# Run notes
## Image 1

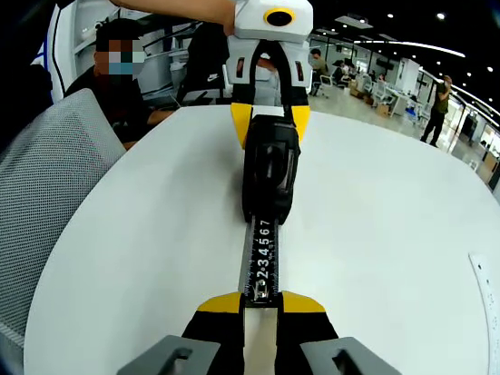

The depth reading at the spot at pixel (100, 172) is 0.263 meters.
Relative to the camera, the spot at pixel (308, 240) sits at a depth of 0.172 meters.
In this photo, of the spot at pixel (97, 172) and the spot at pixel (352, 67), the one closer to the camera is the spot at pixel (97, 172).
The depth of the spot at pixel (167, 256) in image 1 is 0.155 meters.
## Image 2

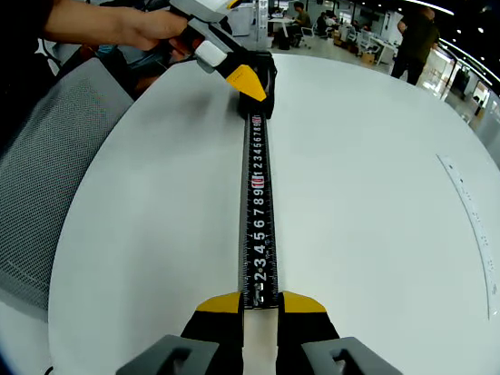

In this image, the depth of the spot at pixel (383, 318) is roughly 0.099 meters.
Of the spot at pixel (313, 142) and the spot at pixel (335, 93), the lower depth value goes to the spot at pixel (313, 142).
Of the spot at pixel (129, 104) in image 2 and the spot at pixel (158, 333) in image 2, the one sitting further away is the spot at pixel (129, 104) in image 2.
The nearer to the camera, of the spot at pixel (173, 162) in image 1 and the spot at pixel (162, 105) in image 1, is the spot at pixel (173, 162) in image 1.
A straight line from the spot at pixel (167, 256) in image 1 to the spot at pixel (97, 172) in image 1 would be 0.235 meters long.
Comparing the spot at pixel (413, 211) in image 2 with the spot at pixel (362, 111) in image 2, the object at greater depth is the spot at pixel (362, 111) in image 2.
